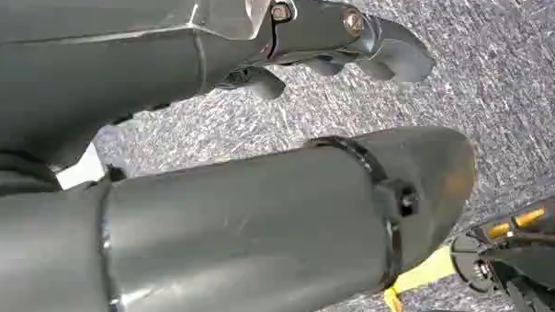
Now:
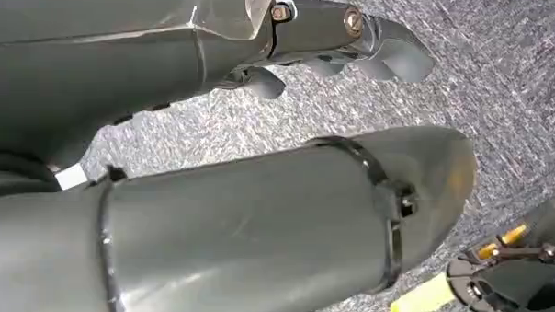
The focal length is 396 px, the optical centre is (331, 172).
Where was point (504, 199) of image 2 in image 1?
[525, 181]
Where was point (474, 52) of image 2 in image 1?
[522, 20]
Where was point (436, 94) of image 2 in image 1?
[472, 60]
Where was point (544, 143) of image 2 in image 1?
out of view
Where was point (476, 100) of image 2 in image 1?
[514, 73]
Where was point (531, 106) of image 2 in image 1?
out of view
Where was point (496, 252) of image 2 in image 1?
[511, 234]
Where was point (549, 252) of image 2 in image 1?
out of view
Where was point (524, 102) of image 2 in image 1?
out of view
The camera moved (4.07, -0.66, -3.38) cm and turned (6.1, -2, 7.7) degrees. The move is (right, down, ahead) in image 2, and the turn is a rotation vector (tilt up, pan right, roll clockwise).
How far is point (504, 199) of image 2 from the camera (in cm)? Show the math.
Same point in image 1: (525, 181)
Lens distortion: small
With the camera's turn undone = (525, 181) rotated by (-6.1, 2, -7.7) degrees = (546, 196)
Shift in x = 546 - 504 = 42 px
Pixels from centre = 546 - 331 = 215 px
Depth = (focal length × move right - pixels from centre × move ahead) / shift = (396 × 4.07 - 215 × (-3.38)) / 42 = (1611.72 - (-726.7)) / 42 = 2338.42 / 42 = 55.7 cm
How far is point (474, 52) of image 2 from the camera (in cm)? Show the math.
Same point in image 1: (522, 20)
Lens distortion: small
With the camera's turn undone = (522, 20) rotated by (-6.1, 2, -7.7) degrees = (513, 40)
Shift in x = 513 - 474 = 39 px
Pixels from centre = 513 - 331 = 182 px
Depth = (focal length × move right - pixels from centre × move ahead) / shift = (396 × 4.07 - 182 × (-3.38)) / 39 = (1611.72 - (-615.16)) / 39 = 2226.88 / 39 = 57.1 cm
